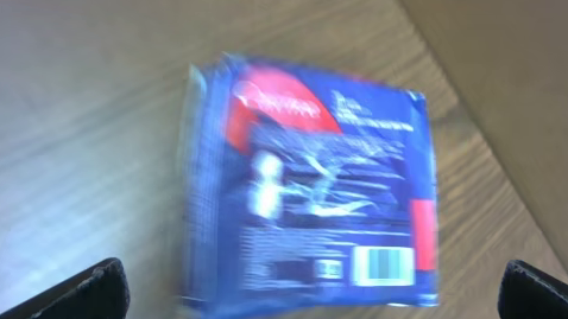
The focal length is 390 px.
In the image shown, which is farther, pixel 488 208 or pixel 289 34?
pixel 488 208

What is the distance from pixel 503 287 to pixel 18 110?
230 millimetres

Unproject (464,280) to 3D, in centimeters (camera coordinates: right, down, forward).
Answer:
(12.6, 8.5, 26.5)

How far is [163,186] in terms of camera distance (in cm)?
22.1

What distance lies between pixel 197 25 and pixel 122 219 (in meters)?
0.124

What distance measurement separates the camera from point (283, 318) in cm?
22.7

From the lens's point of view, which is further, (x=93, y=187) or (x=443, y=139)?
(x=443, y=139)

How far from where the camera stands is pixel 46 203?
0.204m

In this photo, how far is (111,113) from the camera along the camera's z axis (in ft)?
0.720

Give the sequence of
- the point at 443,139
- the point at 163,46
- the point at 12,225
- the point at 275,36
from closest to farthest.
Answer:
the point at 12,225
the point at 163,46
the point at 275,36
the point at 443,139

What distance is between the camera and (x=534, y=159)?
27.1 centimetres

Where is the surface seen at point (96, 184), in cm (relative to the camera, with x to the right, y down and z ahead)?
(-9.9, 1.3, 21.2)

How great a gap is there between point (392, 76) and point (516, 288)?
21.4 centimetres

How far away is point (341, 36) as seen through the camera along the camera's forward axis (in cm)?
27.0

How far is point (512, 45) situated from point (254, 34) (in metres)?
0.172

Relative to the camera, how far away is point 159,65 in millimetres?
231

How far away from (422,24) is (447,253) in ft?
0.568

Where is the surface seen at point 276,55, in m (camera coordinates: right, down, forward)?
(-0.005, -0.070, 0.254)

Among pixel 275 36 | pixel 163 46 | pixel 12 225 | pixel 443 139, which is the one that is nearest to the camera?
pixel 12 225

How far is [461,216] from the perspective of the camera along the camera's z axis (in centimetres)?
27.3

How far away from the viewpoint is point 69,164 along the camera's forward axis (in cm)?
21.0

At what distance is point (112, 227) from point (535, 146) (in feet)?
0.921
